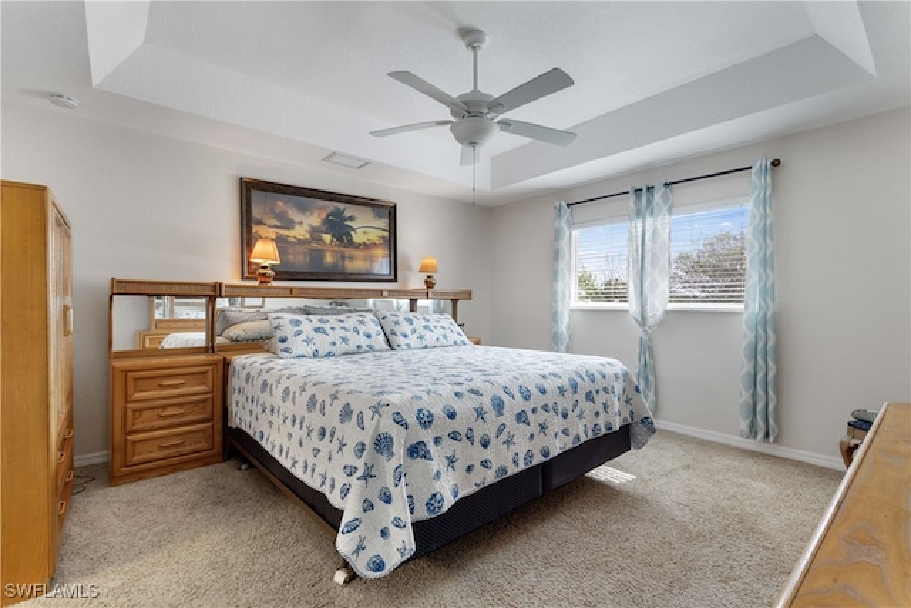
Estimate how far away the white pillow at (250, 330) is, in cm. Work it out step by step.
Edge pixels: (221, 334), (272, 329)
True span ≈ 39.7 cm
Span in the image = √((272 - 221)² + (334 - 329)²) = 51 px
Focal length ≈ 430 px
Distance = focal length · true span / span in the image = 430 · 39.7 / 51 = 334.7 cm
